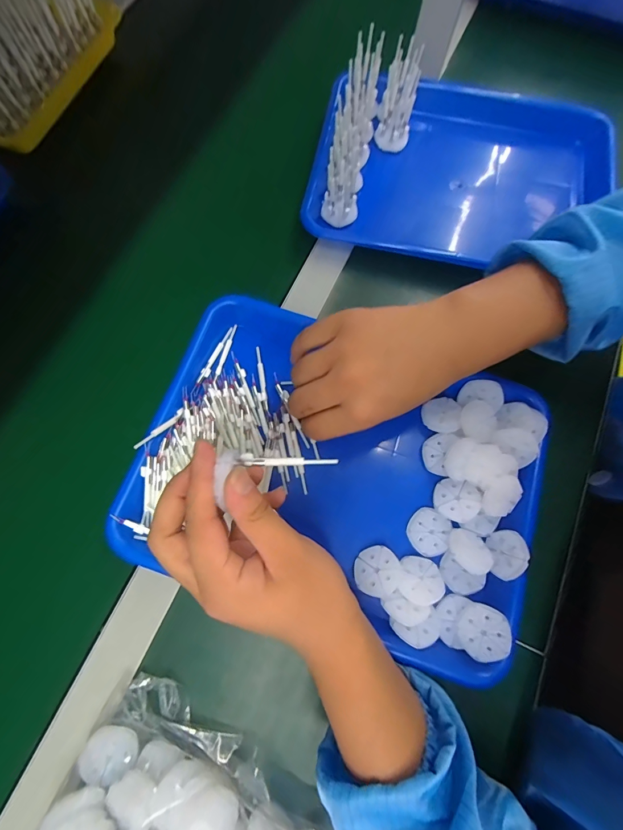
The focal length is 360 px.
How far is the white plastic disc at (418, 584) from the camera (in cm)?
29.1
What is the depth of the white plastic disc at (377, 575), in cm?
29.6
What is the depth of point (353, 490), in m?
0.298
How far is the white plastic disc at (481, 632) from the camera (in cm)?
27.7
